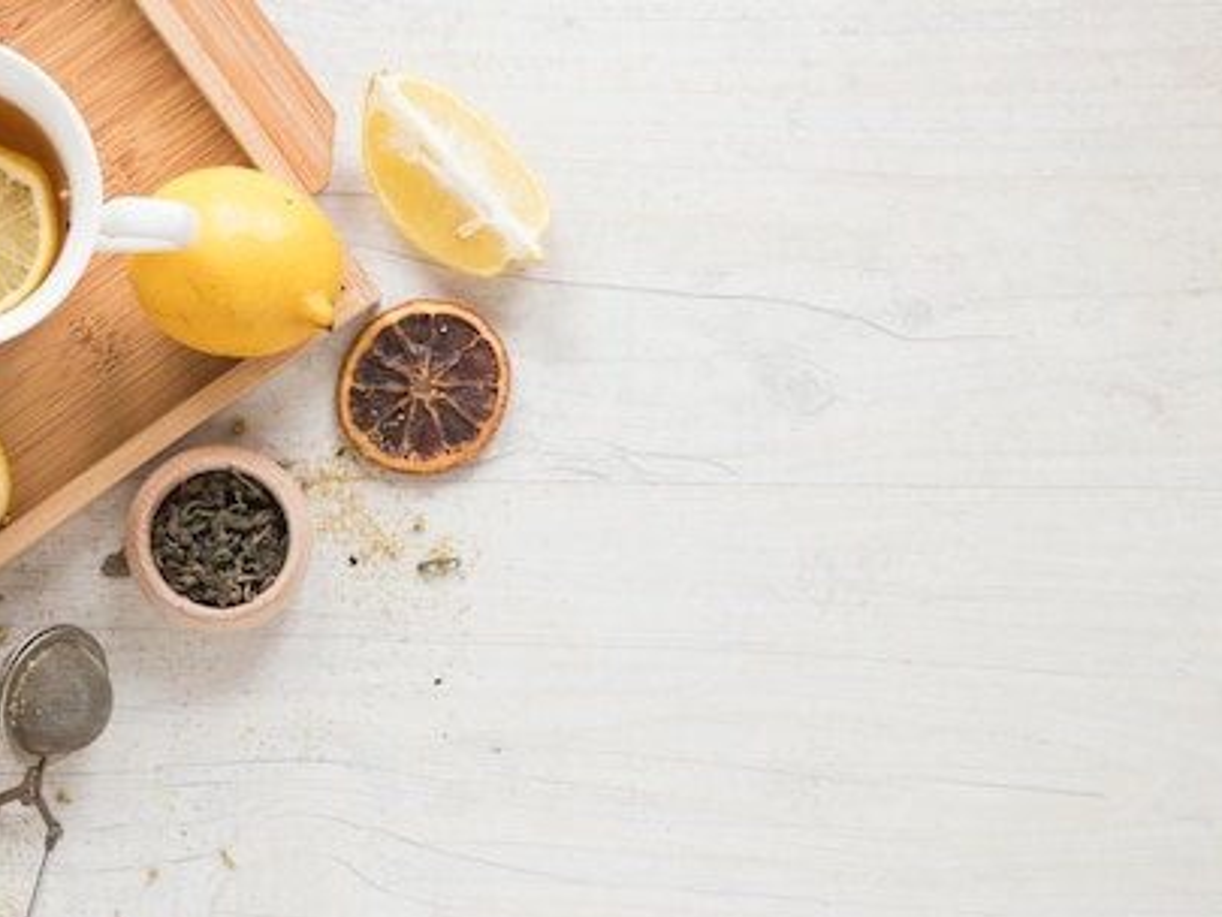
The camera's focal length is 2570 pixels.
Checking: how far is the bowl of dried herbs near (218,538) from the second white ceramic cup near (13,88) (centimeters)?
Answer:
18 centimeters.
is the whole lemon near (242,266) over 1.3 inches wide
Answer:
Yes.
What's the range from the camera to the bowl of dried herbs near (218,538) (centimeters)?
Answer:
88 centimeters.
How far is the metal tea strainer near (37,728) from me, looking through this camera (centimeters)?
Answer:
87 centimeters.
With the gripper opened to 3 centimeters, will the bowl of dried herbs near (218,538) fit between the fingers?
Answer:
No.
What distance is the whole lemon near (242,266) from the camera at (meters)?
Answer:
0.78 meters.
